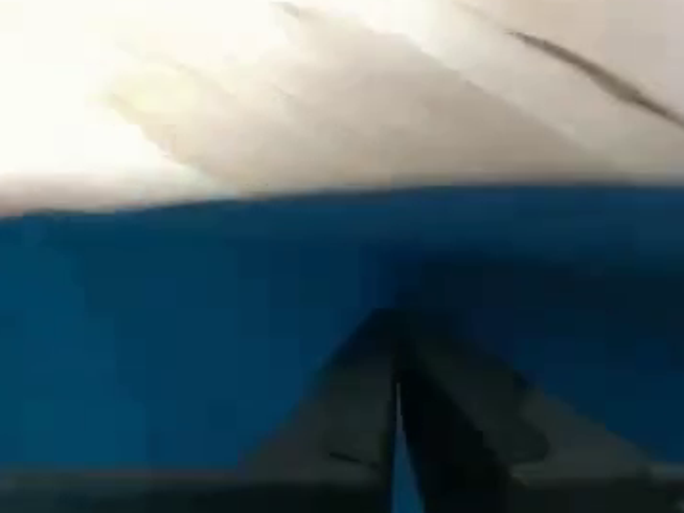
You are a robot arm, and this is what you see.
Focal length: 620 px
> How far is point (368, 418) from me, looking through this camera in cm? No need to be exact.
7
> Can you estimate how far point (483, 452) is from point (240, 345) in cm? No need to be exact.
8
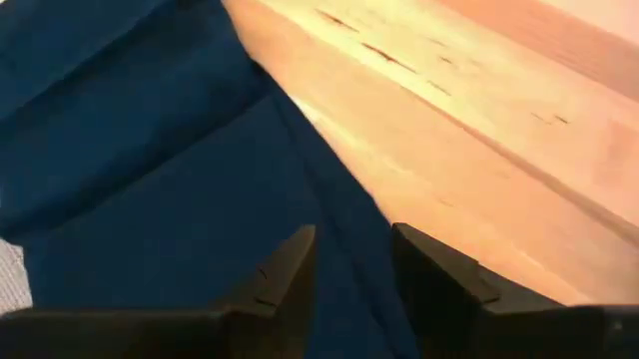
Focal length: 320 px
> How far is point (520, 109) from me, looking through this camera in cm? No need to be exact.
19
> Can you estimate how far point (520, 109) is from point (596, 241) in cm? No need to be exact.
8
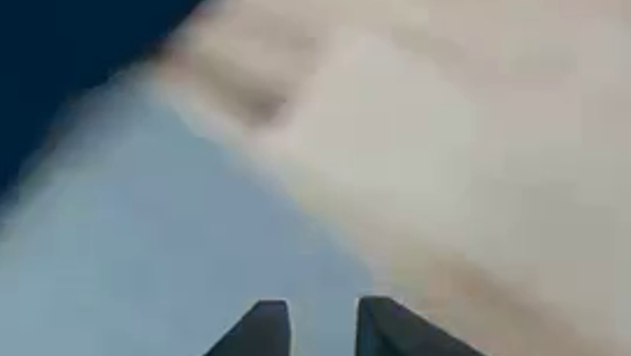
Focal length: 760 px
> How far is point (252, 336) from me, looking through this camera in cm? No need to be exact.
9
> Can you estimate how far point (287, 287) is from point (532, 338) in cm? No need to be exact.
5
